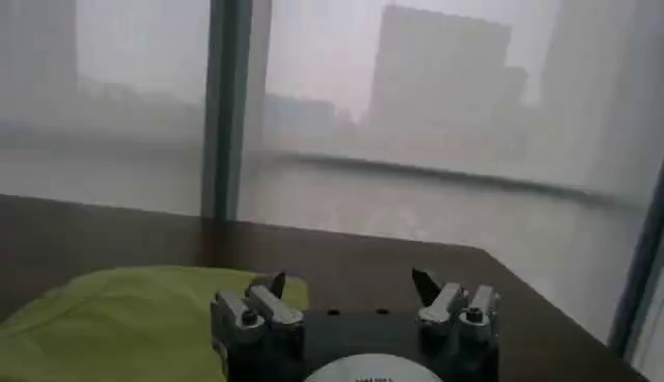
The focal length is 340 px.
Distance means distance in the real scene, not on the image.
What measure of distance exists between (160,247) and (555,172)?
974 millimetres

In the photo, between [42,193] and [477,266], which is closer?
[477,266]

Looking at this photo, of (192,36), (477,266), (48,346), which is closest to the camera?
(48,346)

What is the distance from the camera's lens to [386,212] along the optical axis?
949 millimetres

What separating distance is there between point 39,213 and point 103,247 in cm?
24.2

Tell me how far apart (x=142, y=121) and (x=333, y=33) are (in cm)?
53.7

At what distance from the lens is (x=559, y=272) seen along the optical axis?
3.238 feet

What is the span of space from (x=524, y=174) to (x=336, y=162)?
51.5 cm

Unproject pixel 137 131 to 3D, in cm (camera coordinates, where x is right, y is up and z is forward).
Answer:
(-50.8, 16.6, 86.6)

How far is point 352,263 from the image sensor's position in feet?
1.914

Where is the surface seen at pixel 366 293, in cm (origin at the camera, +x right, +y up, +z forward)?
(4.6, -13.7, 47.8)

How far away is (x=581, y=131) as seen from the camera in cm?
89.5

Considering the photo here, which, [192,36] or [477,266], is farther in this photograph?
[192,36]

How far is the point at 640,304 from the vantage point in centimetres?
95.2

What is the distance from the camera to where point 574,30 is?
0.850 metres

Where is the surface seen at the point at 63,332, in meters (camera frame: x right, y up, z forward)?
(-0.246, -0.124, 0.304)

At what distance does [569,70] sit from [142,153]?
1.127 metres

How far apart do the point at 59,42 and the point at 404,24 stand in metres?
0.843

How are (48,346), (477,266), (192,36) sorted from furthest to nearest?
(192,36), (477,266), (48,346)

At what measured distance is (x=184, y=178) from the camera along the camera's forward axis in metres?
0.901

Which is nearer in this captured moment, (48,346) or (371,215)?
(48,346)

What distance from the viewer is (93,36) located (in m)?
0.811

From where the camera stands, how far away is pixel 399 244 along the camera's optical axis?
715 millimetres
